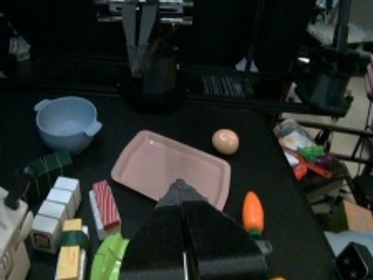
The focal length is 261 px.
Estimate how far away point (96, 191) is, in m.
0.420
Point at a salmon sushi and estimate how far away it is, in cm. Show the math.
Location: (103, 204)
Opposite edges: (92, 212), (116, 205)
Size in the image = √((116 − 92)² + (212 − 205)²) = 25 px
Actual size ≈ 3.7 cm
Distance from the camera = focal length × actual size ÷ size in the image = 261 × 3.7 ÷ 25 = 38.6 cm
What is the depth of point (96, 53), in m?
0.789
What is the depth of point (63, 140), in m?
0.467
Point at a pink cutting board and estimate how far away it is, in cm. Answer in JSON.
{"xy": [173, 166], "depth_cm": 51.3}
